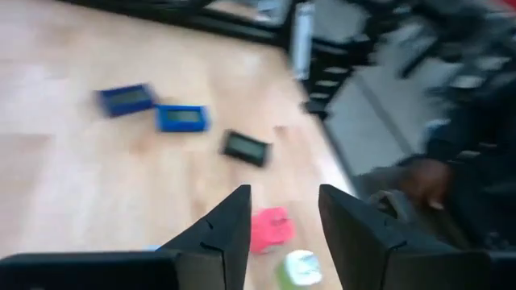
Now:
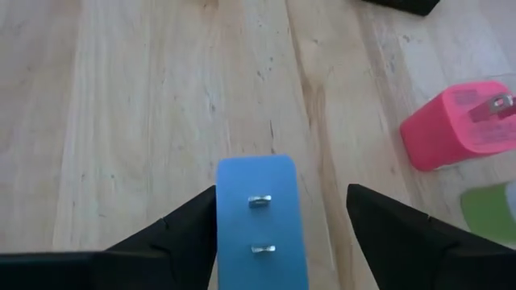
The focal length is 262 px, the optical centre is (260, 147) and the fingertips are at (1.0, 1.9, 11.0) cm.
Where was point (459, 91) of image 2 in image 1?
[266, 211]
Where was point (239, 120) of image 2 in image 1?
[152, 225]
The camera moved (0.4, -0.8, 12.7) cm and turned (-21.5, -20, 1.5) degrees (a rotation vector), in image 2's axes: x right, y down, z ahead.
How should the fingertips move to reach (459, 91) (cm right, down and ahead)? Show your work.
Same point in image 1: (266, 211)
Lens distortion: small
With the camera's turn undone = (266, 211) rotated by (21.5, 20, -1.5) degrees = (363, 110)
Shift in x = 363 - 459 = -96 px
Pixels from centre = 363 - 260 = 103 px
Depth = (focal length * move right - pixels from centre * move ahead) / shift = (262 * 0.4 - 103 * 12.7) / (-96) = (104.8 - 1308.1) / (-96) = -1203.3 / (-96) = 12.5 cm
Right of the camera = (x - centre x) * depth / focal length = (459 - 260) * 12.5 / 262 = 9.5 cm
Down from the camera = (y - centre y) * depth / focal length = (91 - 147) * 12.5 / 262 = -2.7 cm
Offset = (right, down, depth) - fingertips = (9.5, -2.7, 12.5) - (1.0, 1.9, 11.0) = (8.5, -4.6, 1.5) cm
Between the fingers? no
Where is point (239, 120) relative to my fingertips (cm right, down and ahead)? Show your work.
Same point in image 1: (152, 225)
Lens distortion: small, but the shift is too small to rely on once the turn is undone
Depth ≈ 15.2 cm
Right of the camera = (x - centre x) * depth / focal length = (239 - 260) * 15.2 / 262 = -1.2 cm
Down from the camera = (y - centre y) * depth / focal length = (120 - 147) * 15.2 / 262 = -1.6 cm
Offset = (right, down, depth) - fingertips = (-1.2, -1.6, 15.2) - (1.0, 1.9, 11.0) = (-2.2, -3.5, 4.2) cm
Between the fingers? no
